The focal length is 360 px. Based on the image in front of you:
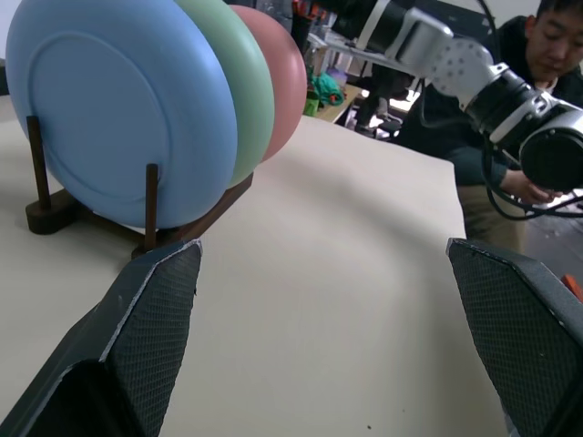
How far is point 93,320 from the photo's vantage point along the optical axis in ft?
0.20

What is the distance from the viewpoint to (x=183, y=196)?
0.829 ft

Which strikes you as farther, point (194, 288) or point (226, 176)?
point (226, 176)

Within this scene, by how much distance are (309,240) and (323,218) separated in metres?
0.05

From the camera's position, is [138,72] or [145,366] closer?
[145,366]

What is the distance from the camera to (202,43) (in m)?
0.21

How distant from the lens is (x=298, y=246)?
0.36 meters

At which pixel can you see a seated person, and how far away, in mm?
(547, 55), 860 mm

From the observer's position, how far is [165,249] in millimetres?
86

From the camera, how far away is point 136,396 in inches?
2.46

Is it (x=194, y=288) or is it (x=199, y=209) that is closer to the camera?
(x=194, y=288)

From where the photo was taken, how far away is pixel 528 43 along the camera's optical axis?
2.882ft

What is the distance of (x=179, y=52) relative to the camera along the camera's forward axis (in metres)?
0.20

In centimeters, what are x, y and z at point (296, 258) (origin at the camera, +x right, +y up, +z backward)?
(0.5, -3.4, -34.1)

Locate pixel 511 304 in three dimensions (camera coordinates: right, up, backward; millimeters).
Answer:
(45, -17, -72)

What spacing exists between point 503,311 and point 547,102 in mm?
355

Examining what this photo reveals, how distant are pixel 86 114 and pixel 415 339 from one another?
0.30 meters

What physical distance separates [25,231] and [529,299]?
0.34 meters
